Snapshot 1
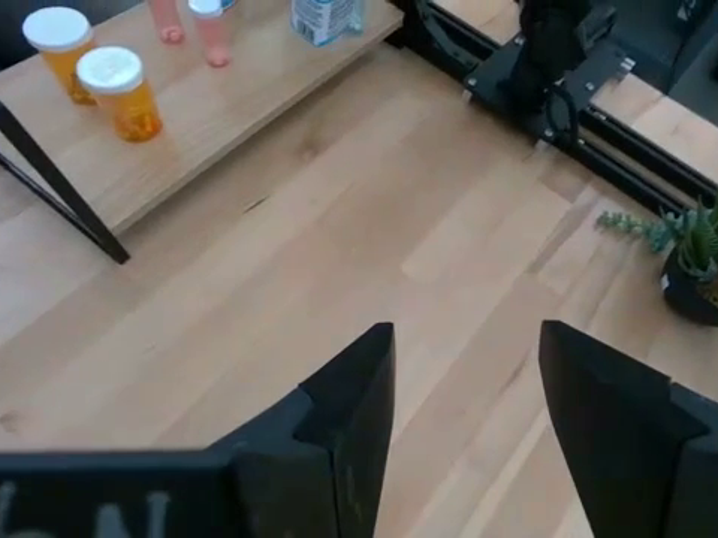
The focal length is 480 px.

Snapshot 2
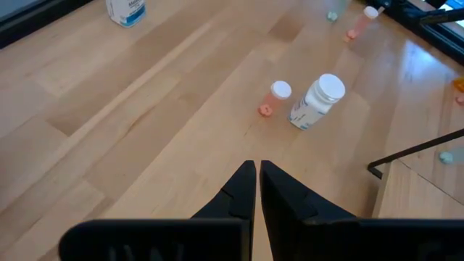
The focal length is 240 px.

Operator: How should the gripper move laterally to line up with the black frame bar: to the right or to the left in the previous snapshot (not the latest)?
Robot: left
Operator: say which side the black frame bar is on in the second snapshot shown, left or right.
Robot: right
